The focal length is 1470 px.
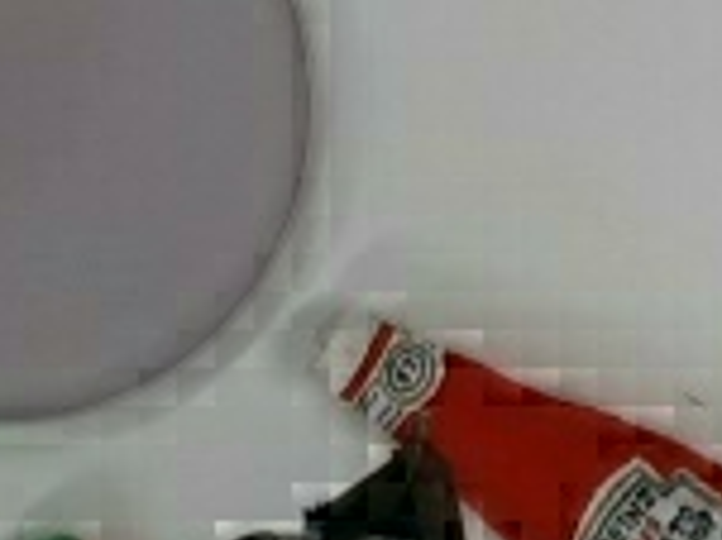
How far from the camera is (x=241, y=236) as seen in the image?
54.8 cm

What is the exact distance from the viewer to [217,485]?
56.6 centimetres

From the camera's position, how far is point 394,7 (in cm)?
57.1

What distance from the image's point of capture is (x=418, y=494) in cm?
14.5

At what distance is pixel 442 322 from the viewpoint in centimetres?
56.6

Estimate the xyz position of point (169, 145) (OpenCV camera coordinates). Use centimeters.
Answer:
(-7.1, -4.6, 54.6)

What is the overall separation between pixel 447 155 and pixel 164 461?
159 mm

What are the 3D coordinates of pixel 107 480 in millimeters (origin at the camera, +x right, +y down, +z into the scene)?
(-97, 80, 566)

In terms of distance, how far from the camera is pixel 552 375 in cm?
56.5

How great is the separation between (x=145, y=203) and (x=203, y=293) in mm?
40

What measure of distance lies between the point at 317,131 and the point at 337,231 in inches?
1.55

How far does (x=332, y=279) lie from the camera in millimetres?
569

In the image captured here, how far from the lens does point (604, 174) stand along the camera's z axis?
1.865 ft

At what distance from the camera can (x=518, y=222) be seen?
0.567m

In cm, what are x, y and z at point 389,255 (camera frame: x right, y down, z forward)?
(1.1, -0.5, 56.8)

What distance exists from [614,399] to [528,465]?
0.197 ft

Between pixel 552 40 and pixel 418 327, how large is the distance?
0.402 feet

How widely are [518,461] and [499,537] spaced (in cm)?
5.3
